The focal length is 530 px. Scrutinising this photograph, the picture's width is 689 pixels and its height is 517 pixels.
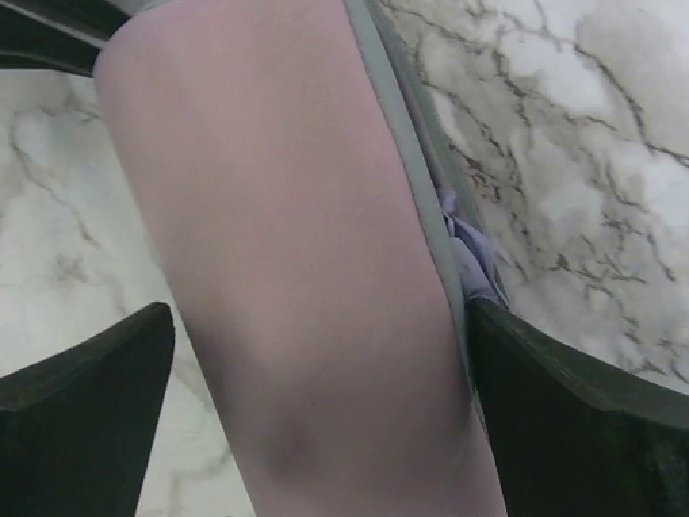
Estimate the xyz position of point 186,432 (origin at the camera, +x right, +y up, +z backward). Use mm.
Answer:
(-64, -71, -217)

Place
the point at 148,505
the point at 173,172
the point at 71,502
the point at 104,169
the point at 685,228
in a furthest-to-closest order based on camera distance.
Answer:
1. the point at 148,505
2. the point at 104,169
3. the point at 685,228
4. the point at 173,172
5. the point at 71,502

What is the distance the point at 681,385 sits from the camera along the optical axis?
0.163 meters

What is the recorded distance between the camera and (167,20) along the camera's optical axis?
0.392 feet

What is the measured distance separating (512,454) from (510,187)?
80 millimetres

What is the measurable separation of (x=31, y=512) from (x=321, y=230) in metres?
0.073

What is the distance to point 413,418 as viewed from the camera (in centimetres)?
12.6

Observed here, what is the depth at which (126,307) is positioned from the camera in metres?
0.209

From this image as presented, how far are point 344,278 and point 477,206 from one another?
61 millimetres

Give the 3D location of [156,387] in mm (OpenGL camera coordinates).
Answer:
(-47, -32, -134)

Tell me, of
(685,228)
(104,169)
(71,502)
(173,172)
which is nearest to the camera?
(71,502)

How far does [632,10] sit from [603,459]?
0.407ft

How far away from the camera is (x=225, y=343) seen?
129 mm

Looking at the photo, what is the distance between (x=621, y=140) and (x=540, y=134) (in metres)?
0.022

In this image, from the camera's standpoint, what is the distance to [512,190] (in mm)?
161

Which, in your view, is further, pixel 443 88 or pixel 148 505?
pixel 148 505

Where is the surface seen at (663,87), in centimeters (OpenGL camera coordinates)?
(8.8, 4.7, -14.4)

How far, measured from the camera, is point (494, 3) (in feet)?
0.490

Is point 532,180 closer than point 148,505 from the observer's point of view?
Yes

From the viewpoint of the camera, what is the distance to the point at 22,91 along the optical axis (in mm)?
197

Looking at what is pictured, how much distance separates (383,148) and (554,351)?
5.5cm

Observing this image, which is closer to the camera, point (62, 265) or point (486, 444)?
point (486, 444)

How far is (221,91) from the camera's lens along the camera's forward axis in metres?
0.117
